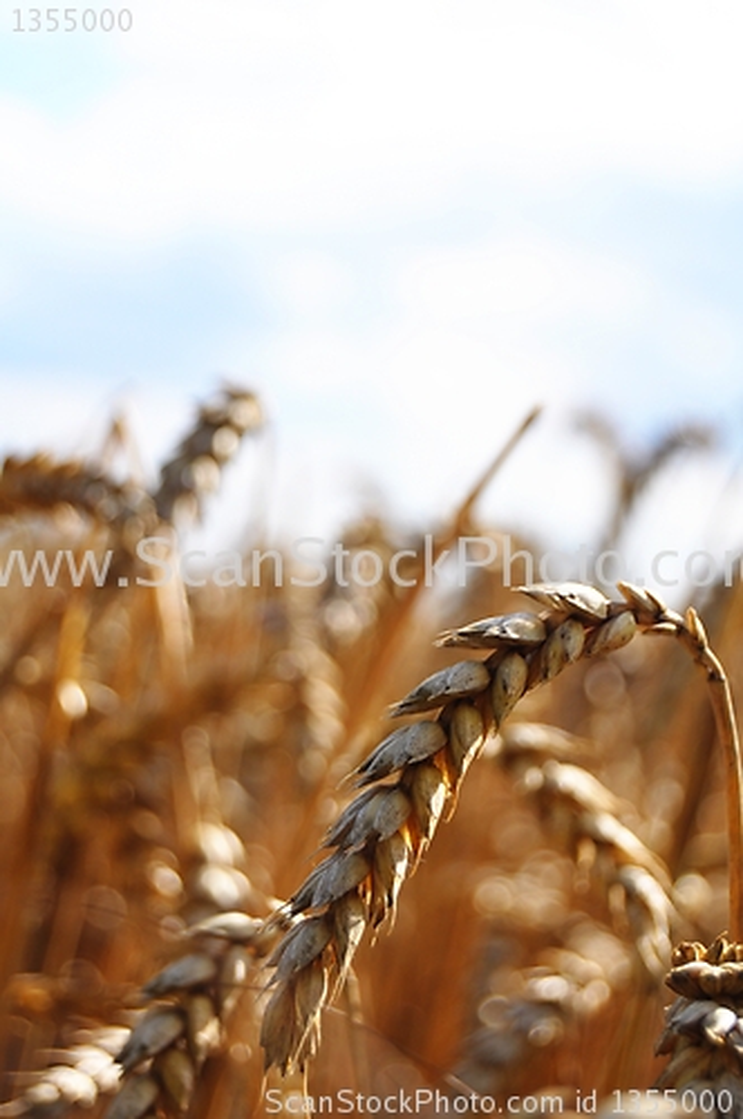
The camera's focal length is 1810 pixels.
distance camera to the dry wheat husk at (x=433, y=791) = 10 inches
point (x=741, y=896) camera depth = 11 inches
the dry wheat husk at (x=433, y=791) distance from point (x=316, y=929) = 1 inch
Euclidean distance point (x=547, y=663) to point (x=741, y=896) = 2 inches
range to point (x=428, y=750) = 10 inches
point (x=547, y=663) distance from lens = 10 inches
